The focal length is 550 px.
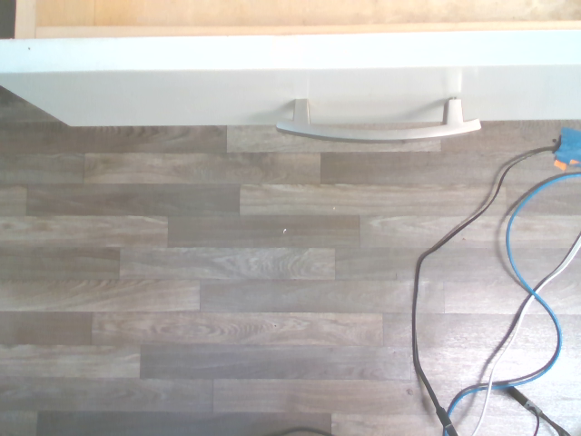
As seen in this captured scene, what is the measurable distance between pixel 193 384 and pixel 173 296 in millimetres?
182

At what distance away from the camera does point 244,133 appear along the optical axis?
3.788 feet

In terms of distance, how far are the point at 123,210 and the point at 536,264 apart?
850 mm

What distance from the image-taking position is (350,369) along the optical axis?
1111 mm

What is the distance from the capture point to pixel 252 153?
1150mm

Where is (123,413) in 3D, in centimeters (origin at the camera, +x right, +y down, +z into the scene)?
(-34.2, 40.6, 112.5)

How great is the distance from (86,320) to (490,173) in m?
0.880

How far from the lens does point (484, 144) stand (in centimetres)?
113.4

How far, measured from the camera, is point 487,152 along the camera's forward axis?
3.717 ft

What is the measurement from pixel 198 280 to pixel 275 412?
309 millimetres

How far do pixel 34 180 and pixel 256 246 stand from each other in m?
0.486

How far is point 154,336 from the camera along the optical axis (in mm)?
1131

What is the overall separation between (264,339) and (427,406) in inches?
13.72

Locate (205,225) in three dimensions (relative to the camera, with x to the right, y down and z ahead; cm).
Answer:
(-17.9, 2.5, 114.3)

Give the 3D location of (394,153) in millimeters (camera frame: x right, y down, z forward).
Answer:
(212, -123, 1140)

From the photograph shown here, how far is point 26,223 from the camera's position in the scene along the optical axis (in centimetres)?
115.8

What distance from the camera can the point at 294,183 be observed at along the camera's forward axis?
1142 millimetres

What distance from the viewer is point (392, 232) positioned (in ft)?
3.703
